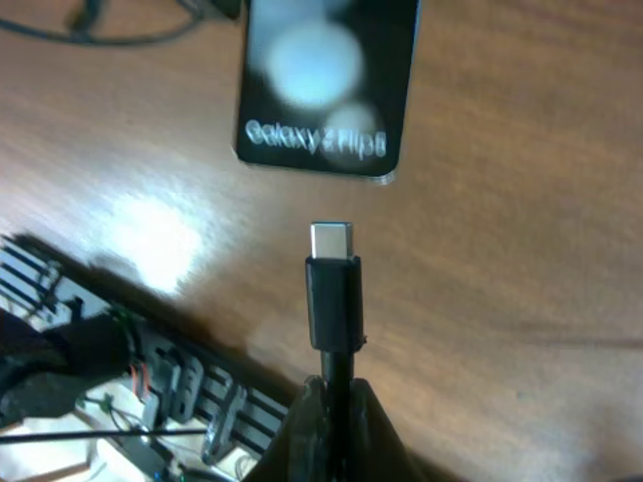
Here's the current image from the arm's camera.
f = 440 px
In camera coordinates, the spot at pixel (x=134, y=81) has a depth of 411 mm.
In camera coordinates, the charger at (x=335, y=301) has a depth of 88 mm.
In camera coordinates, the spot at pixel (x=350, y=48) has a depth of 165 mm.
